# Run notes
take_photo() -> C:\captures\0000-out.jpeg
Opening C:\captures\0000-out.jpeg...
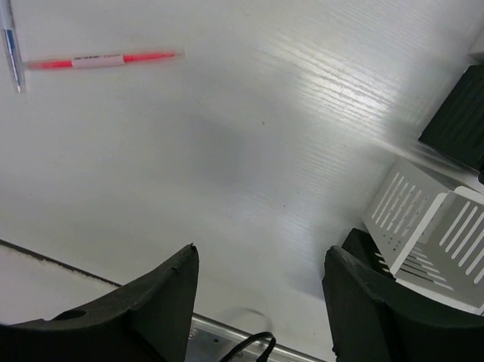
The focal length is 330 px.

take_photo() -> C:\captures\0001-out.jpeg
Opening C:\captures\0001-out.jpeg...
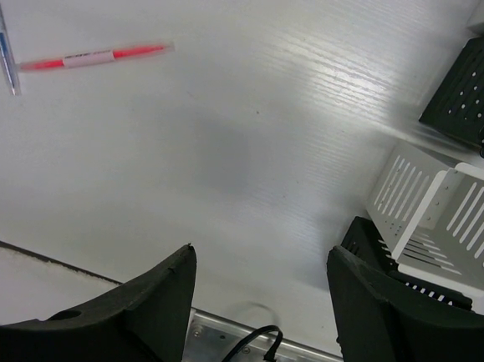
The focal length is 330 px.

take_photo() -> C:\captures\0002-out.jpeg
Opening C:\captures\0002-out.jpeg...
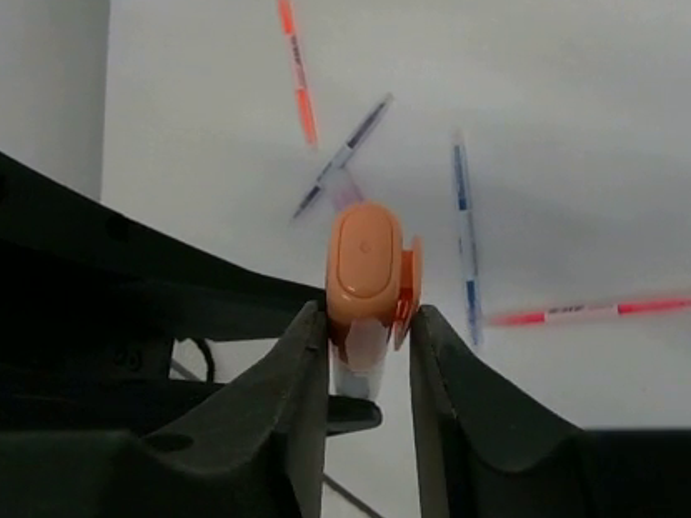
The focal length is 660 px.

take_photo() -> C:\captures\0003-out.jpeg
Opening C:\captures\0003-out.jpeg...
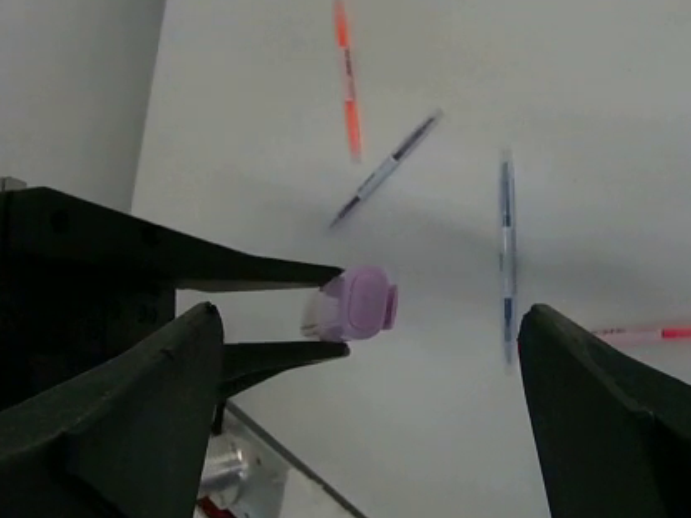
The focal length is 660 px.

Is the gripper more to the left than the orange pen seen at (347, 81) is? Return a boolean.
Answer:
false
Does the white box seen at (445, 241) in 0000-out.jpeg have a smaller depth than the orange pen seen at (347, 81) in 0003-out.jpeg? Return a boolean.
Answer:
true
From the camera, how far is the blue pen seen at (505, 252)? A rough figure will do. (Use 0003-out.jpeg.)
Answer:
approx. 454 mm
